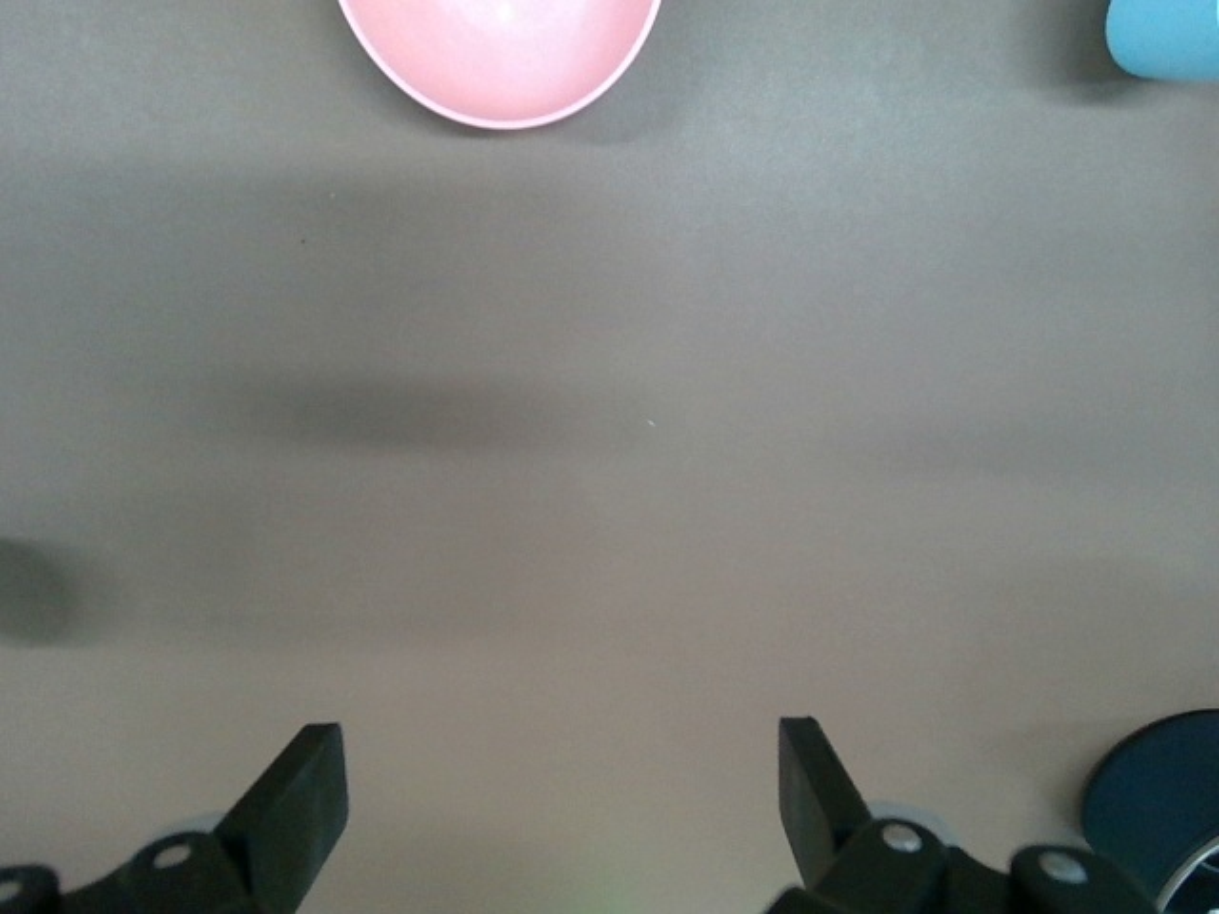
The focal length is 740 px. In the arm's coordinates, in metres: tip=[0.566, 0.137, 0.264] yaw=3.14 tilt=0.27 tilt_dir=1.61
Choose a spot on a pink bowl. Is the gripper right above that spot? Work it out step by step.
Pink bowl: pixel (498, 65)
Spot straight below the gripper: (582, 389)
Offset right in the picture ≈ -0.034 m
Offset up in the picture ≈ 0.158 m
Picture right, in the arm's axes = (cos(yaw), sin(yaw)) = (cos(3.14), sin(3.14)) = (-1.000, 0.002)
Picture up, in the arm's axes = (-sin(yaw), cos(yaw)) = (-0.002, -1.000)
Move = offset right × picture right + offset up × picture up = -0.034 × (-1.000, 0.002) + 0.158 × (-0.002, -1.000) = (0.034, -0.158) m
Target = tip + move = (0.566, 0.137) + (0.034, -0.158) = (0.600, -0.021) m
Length of the move = √(0.034² + (-0.158)²) = 0.162 m
Lined up (within 0.02 m)? 0.162 ≥ 0.02, so no
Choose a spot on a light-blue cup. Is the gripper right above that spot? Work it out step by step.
Light-blue cup: pixel (1162, 39)
Spot straight below the gripper: (582, 389)
Offset right in the picture ≈ 0.257 m
Offset up in the picture ≈ 0.163 m
Picture right, in the arm's axes = (cos(yaw), sin(yaw)) = (cos(3.14), sin(3.14)) = (-1.000, 0.002)
Picture up, in the arm's axes = (-sin(yaw), cos(yaw)) = (-0.002, -1.000)
Move = offset right × picture right + offset up × picture up = 0.257 × (-1.000, 0.002) + 0.163 × (-0.002, -1.000) = (-0.257, -0.162) m
Target = tip + move = (0.566, 0.137) + (-0.257, -0.162) = (0.309, -0.025) m
Length of the move = √((-0.257)² + (-0.162)²) = 0.304 m
Lined up (within 0.02 m)? 0.304 ≥ 0.02, so no
